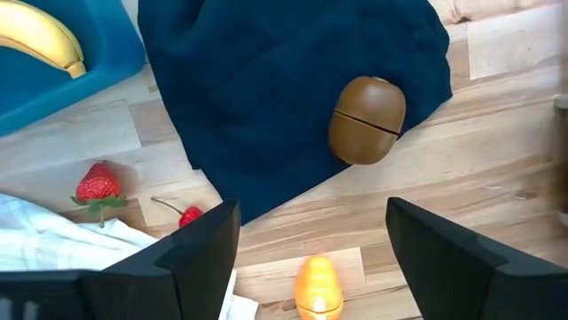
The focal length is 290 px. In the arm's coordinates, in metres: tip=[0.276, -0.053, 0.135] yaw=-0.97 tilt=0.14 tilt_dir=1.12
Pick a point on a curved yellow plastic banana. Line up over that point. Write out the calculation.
Curved yellow plastic banana: at (34, 34)
Going straight down, the gripper lands at: (314, 143)
Offset right in the image ≈ -0.206 m
Offset up in the image ≈ 0.083 m
Image right, in the arm's axes = (cos(yaw), sin(yaw)) = (cos(-0.97), sin(-0.97)) = (0.565, -0.825)
Image up, in the arm's axes = (-sin(yaw), cos(yaw)) = (0.825, 0.565)
Move = offset right × image right + offset up × image up = -0.206 × (0.565, -0.825) + 0.083 × (0.825, 0.565) = (-0.048, 0.217) m
Target = tip + move = (0.276, -0.053) + (-0.048, 0.217) = (0.228, 0.164) m
Length of the move = √((-0.048)² + 0.217²) = 0.222 m
Lined up to begin with (within 0.02 m)? 0.222 ≥ 0.02, so no
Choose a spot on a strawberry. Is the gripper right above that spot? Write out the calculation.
Strawberry: at (98, 194)
Going straight down, the gripper lands at: (314, 143)
Offset right in the image ≈ -0.176 m
Offset up in the image ≈ -0.039 m
Image right, in the arm's axes = (cos(yaw), sin(yaw)) = (cos(-0.97), sin(-0.97)) = (0.565, -0.825)
Image up, in the arm's axes = (-sin(yaw), cos(yaw)) = (0.825, 0.565)
Move = offset right × image right + offset up × image up = -0.176 × (0.565, -0.825) + (-0.039) × (0.825, 0.565) = (-0.132, 0.123) m
Target = tip + move = (0.276, -0.053) + (-0.132, 0.123) = (0.144, 0.070) m
Length of the move = √((-0.132)² + 0.123²) = 0.180 m
Lined up (within 0.02 m)? 0.180 ≥ 0.02, so no
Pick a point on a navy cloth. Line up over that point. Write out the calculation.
Navy cloth: at (257, 60)
Going straight down, the gripper lands at: (314, 143)
Offset right in the image ≈ -0.045 m
Offset up in the image ≈ 0.066 m
Image right, in the arm's axes = (cos(yaw), sin(yaw)) = (cos(-0.97), sin(-0.97)) = (0.565, -0.825)
Image up, in the arm's axes = (-sin(yaw), cos(yaw)) = (0.825, 0.565)
Move = offset right × image right + offset up × image up = -0.045 × (0.565, -0.825) + 0.066 × (0.825, 0.565) = (0.029, 0.074) m
Target = tip + move = (0.276, -0.053) + (0.029, 0.074) = (0.305, 0.021) m
Length of the move = √(0.029² + 0.074²) = 0.079 m
Lined up to begin with (within 0.02 m)? 0.079 ≥ 0.02, so no
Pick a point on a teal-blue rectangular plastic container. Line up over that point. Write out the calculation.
Teal-blue rectangular plastic container: at (119, 49)
Going straight down, the gripper lands at: (314, 143)
Offset right in the image ≈ -0.133 m
Offset up in the image ≈ 0.070 m
Image right, in the arm's axes = (cos(yaw), sin(yaw)) = (cos(-0.97), sin(-0.97)) = (0.565, -0.825)
Image up, in the arm's axes = (-sin(yaw), cos(yaw)) = (0.825, 0.565)
Move = offset right × image right + offset up × image up = -0.133 × (0.565, -0.825) + 0.070 × (0.825, 0.565) = (-0.017, 0.149) m
Target = tip + move = (0.276, -0.053) + (-0.017, 0.149) = (0.259, 0.096) m
Length of the move = √((-0.017)² + 0.149²) = 0.150 m
Lined up to begin with (within 0.02 m)? 0.150 ≥ 0.02, so no
